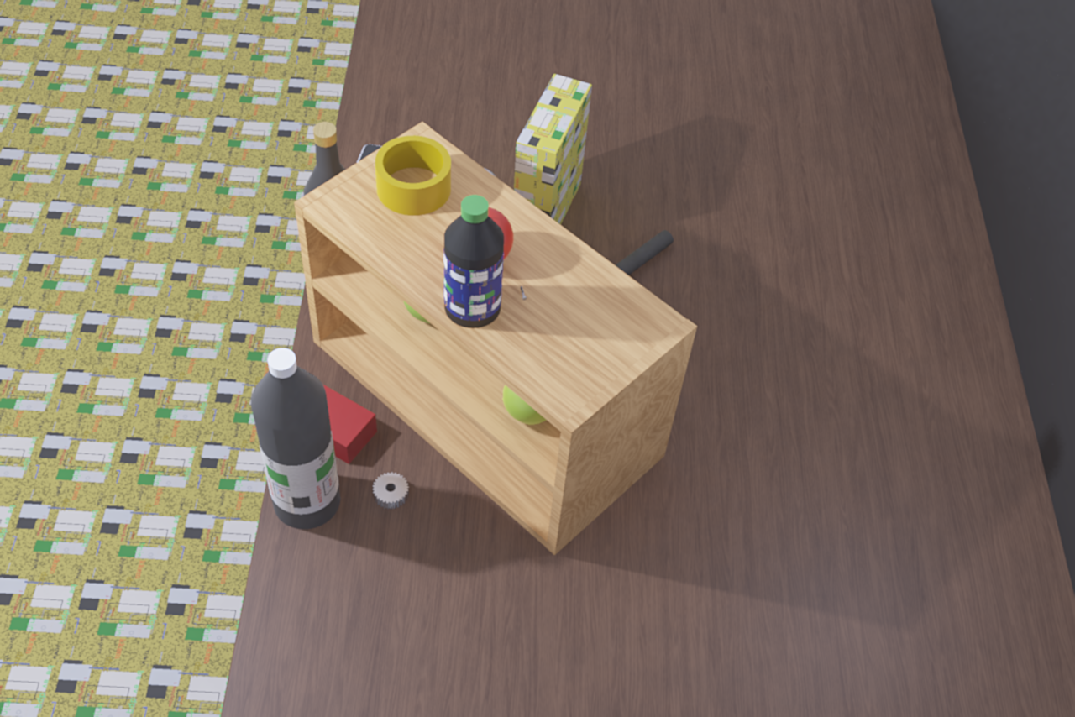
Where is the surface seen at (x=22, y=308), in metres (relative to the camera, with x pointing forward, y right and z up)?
(2.934, -1.201, 0.116)

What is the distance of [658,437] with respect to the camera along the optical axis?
5.459 ft

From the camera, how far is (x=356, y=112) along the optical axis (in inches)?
83.20

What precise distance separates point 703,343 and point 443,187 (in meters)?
0.50

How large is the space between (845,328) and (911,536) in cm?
35.3

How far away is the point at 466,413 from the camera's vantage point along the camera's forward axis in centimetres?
157.9

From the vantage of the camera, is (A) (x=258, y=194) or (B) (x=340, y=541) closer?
(B) (x=340, y=541)

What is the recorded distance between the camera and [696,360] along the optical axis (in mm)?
1837

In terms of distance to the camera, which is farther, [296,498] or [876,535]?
[876,535]

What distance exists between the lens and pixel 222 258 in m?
3.06

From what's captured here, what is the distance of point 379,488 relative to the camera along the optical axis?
1659 mm

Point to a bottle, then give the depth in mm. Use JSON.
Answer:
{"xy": [296, 442], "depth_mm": 1474}

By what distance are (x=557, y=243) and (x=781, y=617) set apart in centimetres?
55.3

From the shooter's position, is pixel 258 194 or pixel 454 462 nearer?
pixel 454 462

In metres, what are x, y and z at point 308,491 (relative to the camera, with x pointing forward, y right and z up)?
(1.564, -0.284, -0.165)

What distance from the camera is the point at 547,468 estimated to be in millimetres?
1535

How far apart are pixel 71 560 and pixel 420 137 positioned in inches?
55.96

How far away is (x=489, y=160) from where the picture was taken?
206.1cm
